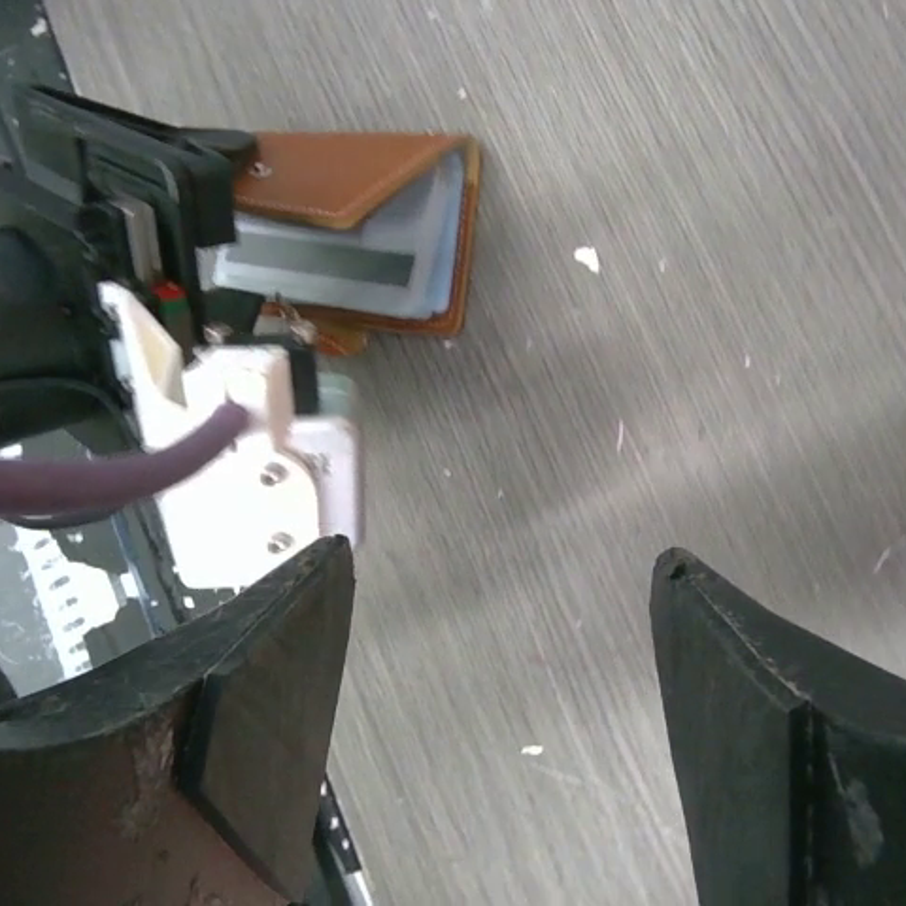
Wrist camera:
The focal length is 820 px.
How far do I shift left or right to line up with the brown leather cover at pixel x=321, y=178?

Left by 6.0 cm.

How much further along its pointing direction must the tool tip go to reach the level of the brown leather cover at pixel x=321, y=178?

16.3 cm.

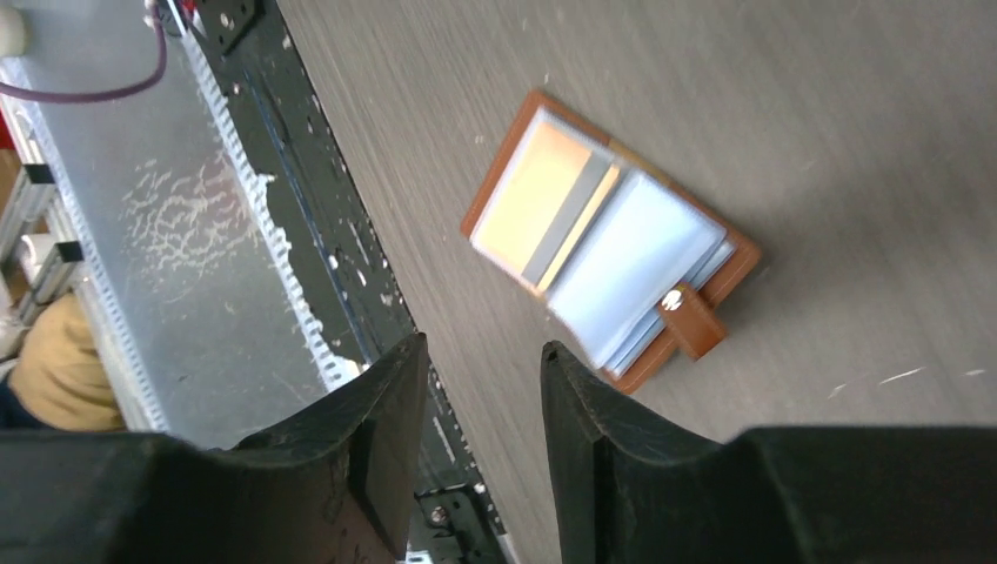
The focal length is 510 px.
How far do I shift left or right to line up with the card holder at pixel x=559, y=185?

Right by 4.1 cm.

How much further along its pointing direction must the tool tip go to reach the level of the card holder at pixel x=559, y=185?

14.9 cm.

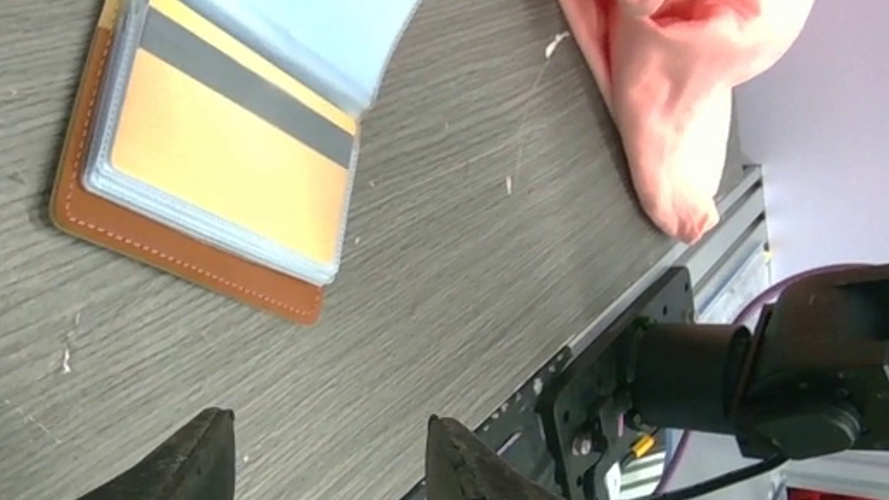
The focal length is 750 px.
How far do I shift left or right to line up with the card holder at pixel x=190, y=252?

Left by 4.2 cm.

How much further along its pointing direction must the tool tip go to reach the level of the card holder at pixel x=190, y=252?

7.9 cm.

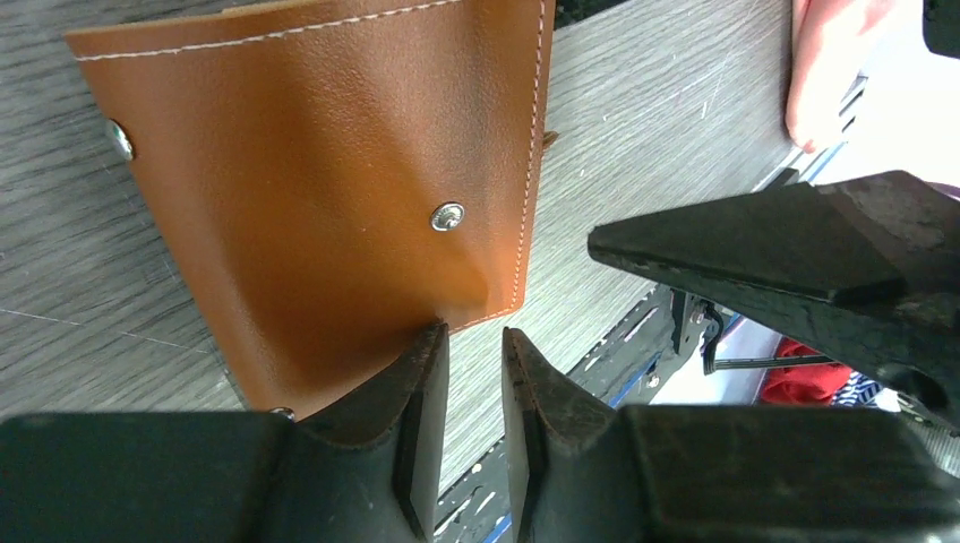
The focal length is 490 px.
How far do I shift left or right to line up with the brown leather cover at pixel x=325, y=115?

Left by 2.5 cm.

